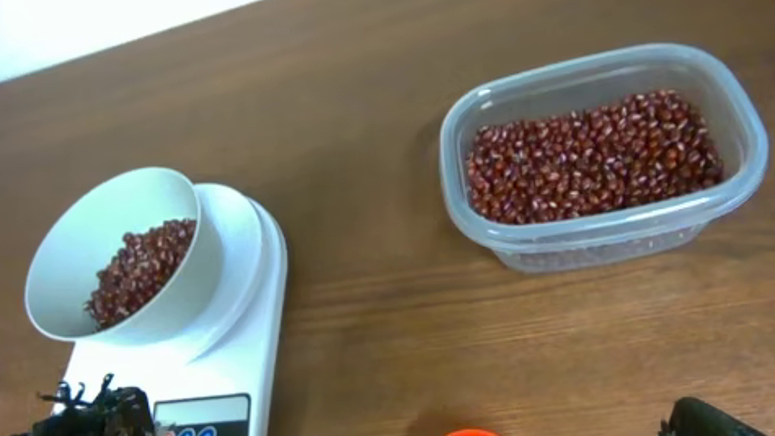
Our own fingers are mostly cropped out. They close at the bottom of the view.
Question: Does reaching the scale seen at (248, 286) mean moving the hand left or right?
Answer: Left

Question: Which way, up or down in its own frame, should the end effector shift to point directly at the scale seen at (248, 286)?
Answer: Down

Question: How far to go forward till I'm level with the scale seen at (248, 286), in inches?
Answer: About 8.7 inches

